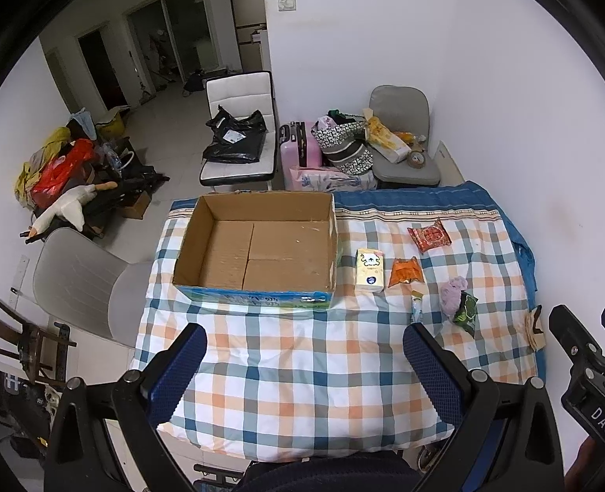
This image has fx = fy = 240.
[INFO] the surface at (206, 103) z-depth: 253.4 centimetres
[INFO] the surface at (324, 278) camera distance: 52.9 centimetres
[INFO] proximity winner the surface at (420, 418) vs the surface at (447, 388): the surface at (447, 388)
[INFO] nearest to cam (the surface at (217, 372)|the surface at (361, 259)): the surface at (217, 372)
